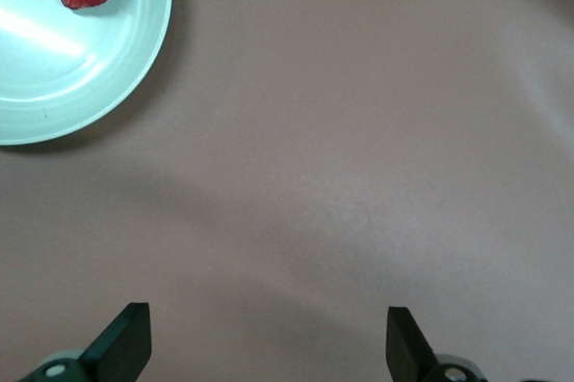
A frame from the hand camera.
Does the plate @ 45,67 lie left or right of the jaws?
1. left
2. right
1
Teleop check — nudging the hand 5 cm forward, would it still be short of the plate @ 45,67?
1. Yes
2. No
1
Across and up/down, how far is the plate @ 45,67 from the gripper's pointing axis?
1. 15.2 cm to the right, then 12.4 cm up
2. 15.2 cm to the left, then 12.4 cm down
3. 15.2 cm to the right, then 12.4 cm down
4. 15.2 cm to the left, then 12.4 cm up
4
